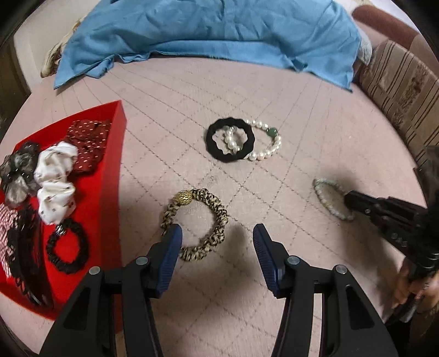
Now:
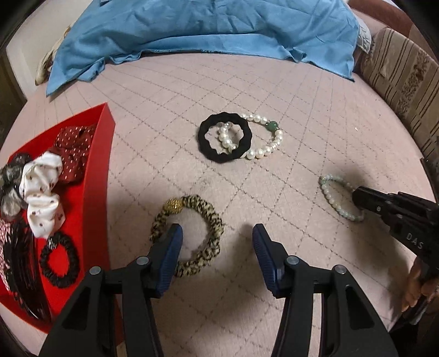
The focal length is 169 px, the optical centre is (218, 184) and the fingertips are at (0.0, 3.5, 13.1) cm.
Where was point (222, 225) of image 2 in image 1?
[227, 216]
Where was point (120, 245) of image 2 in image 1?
[131, 233]
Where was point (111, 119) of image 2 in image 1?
[124, 116]
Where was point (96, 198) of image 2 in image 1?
[109, 188]
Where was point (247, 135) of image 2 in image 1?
[250, 139]
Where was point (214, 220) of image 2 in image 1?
[220, 211]
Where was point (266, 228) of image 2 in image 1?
[266, 225]
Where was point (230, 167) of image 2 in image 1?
[234, 166]
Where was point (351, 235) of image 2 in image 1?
[341, 232]
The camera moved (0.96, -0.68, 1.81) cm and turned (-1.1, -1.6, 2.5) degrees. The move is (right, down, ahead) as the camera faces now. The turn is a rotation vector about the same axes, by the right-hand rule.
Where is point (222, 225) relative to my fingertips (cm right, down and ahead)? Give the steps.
In image 1: (227, 216)
Lens distortion: small
Without the rotation = (227, 216) rotated by (1.1, 1.6, -2.5) degrees = (233, 212)
Parallax in y = 212 - 225 = -13 px
Pixels from centre = 212 - 184 = 28 px
Depth = (focal length × move down - pixels from centre × move ahead) / parallax = (169 × (-0.68) - 28 × 1.81) / (-13) = (-114.92 - 50.68) / (-13) = -165.6 / (-13) = 12.7 cm
Right of the camera = (x - centre x) × depth / focal length = (222 - 218) × 12.7 / 169 = 0.3 cm
Down from the camera = (y - centre y) × depth / focal length = (225 - 184) × 12.7 / 169 = 3.1 cm
From the fingertips = (right, down, depth) - fingertips = (0.3, 3.1, 12.7) - (0.0, 3.5, 13.1) = (0.3, -0.4, -0.4) cm
Between the fingers? yes
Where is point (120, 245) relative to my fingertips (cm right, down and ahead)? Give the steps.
In image 1: (131, 233)
Lens distortion: too large to triangulate
Depth ≈ 11.6 cm
Right of the camera ≈ -8.0 cm
Down from the camera ≈ 5.1 cm
From the fingertips = (right, down, depth) - fingertips = (-8.0, 5.1, 11.6) - (0.0, 3.5, 13.1) = (-8.0, 1.6, -1.5) cm
Between the fingers? no
